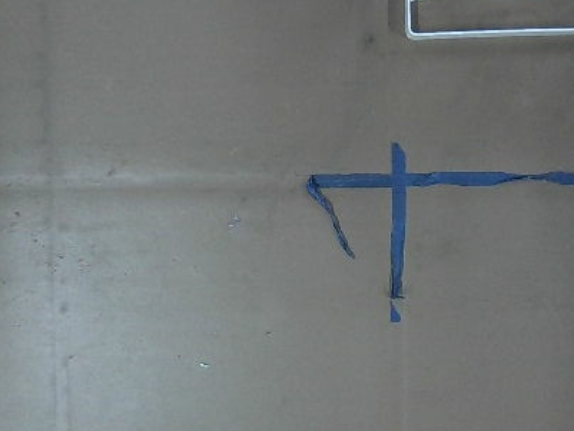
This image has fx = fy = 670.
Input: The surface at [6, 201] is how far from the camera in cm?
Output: about 48.7 cm
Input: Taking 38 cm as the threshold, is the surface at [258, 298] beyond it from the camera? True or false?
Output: true
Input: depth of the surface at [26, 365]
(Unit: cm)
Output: about 49.3 cm
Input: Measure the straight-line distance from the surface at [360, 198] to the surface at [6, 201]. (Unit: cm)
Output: about 25.7 cm
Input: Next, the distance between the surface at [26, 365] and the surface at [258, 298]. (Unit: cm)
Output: about 18.0 cm
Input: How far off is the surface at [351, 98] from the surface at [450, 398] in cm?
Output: about 22.7 cm
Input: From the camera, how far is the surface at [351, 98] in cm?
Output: about 47.1 cm
